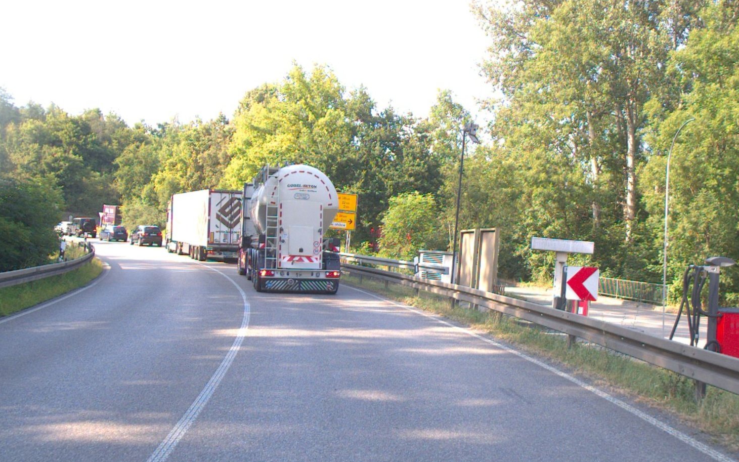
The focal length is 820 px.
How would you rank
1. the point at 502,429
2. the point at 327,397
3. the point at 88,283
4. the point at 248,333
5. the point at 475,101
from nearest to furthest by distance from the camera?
the point at 502,429 < the point at 327,397 < the point at 248,333 < the point at 88,283 < the point at 475,101

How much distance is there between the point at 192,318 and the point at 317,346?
4711mm

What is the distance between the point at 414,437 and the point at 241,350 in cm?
547

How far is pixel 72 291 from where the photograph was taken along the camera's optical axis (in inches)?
896

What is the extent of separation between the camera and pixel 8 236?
20739mm

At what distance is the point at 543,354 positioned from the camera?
459 inches

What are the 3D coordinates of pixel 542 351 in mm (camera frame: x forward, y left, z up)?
(11886, -2549, -1689)

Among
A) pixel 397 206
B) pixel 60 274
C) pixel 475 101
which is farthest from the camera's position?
pixel 475 101

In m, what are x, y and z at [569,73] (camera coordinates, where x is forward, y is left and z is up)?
(49.75, -12.21, 9.21)

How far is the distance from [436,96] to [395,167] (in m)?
11.5

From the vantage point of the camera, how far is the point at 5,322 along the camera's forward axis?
14.8 m

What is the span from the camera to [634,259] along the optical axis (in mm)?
48571

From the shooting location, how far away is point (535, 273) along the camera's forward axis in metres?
54.5

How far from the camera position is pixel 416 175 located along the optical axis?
5542 cm

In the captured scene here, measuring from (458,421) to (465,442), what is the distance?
72 centimetres

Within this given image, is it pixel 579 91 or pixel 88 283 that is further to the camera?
pixel 579 91

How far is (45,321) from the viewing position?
15.1 meters

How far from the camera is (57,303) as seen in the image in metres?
19.0

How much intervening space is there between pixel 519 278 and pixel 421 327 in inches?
1675

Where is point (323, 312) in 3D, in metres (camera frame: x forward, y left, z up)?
(17.91, 1.00, -1.71)

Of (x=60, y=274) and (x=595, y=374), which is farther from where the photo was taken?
(x=60, y=274)

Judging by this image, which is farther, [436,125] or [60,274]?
[436,125]

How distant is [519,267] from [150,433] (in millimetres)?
51439
